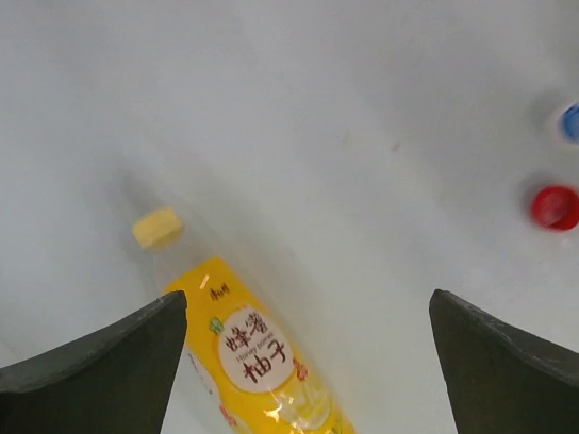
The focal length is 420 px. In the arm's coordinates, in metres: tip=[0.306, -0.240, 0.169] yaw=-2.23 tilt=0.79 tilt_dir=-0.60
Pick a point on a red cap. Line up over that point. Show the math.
Red cap: at (557, 209)
Where the gripper would land: (325, 253)
Error right in the picture ≈ 0.161 m
Error up in the picture ≈ 0.031 m
Picture right, in the arm's axes = (cos(yaw), sin(yaw)) = (cos(-2.23), sin(-2.23)) = (-0.612, -0.790)
Picture up, in the arm's axes = (-sin(yaw), cos(yaw)) = (0.790, -0.612)
Move = error right * picture right + error up * picture up = 0.161 * (-0.612, -0.790) + 0.031 * (0.790, -0.612) = (-0.074, -0.146) m
Target = tip + move = (0.306, -0.240) + (-0.074, -0.146) = (0.232, -0.386) m
Distance to move = sqrt((-0.074)^2 + (-0.146)^2) = 0.164 m
Lined up before the move (within 0.02 m)? 0.164 >= 0.02, so no
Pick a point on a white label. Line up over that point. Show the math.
White label: at (257, 353)
Where the gripper would land: (325, 253)
Error right in the picture ≈ -0.040 m
Error up in the picture ≈ -0.056 m
Picture right, in the arm's axes = (cos(yaw), sin(yaw)) = (cos(-2.23), sin(-2.23)) = (-0.612, -0.790)
Picture up, in the arm's axes = (-sin(yaw), cos(yaw)) = (0.790, -0.612)
Move = error right * picture right + error up * picture up = -0.040 * (-0.612, -0.790) + (-0.056) * (0.790, -0.612) = (-0.020, 0.066) m
Target = tip + move = (0.306, -0.240) + (-0.020, 0.066) = (0.286, -0.174) m
Distance to move = sqrt((-0.020)^2 + 0.066^2) = 0.069 m
Lined up before the move (within 0.02 m)? 0.069 >= 0.02, so no
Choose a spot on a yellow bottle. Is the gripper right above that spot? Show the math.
Yellow bottle: at (275, 401)
Where the gripper would land: (325, 253)
Error right in the picture ≈ -0.029 m
Error up in the picture ≈ -0.085 m
Picture right, in the arm's axes = (cos(yaw), sin(yaw)) = (cos(-2.23), sin(-2.23)) = (-0.612, -0.790)
Picture up, in the arm's axes = (-sin(yaw), cos(yaw)) = (0.790, -0.612)
Move = error right * picture right + error up * picture up = -0.029 * (-0.612, -0.790) + (-0.085) * (0.790, -0.612) = (-0.049, 0.075) m
Target = tip + move = (0.306, -0.240) + (-0.049, 0.075) = (0.257, -0.165) m
Distance to move = sqrt((-0.049)^2 + 0.075^2) = 0.090 m
Lined up (within 0.02 m)? 0.090 >= 0.02, so no
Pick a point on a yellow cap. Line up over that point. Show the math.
Yellow cap: at (156, 230)
Where the gripper would land: (325, 253)
Error right in the picture ≈ -0.117 m
Error up in the picture ≈ 0.018 m
Picture right, in the arm's axes = (cos(yaw), sin(yaw)) = (cos(-2.23), sin(-2.23)) = (-0.612, -0.790)
Picture up, in the arm's axes = (-sin(yaw), cos(yaw)) = (0.790, -0.612)
Move = error right * picture right + error up * picture up = -0.117 * (-0.612, -0.790) + 0.018 * (0.790, -0.612) = (0.086, 0.081) m
Target = tip + move = (0.306, -0.240) + (0.086, 0.081) = (0.392, -0.159) m
Distance to move = sqrt(0.086^2 + 0.081^2) = 0.118 m
Lined up before the move (within 0.02 m)? 0.118 >= 0.02, so no
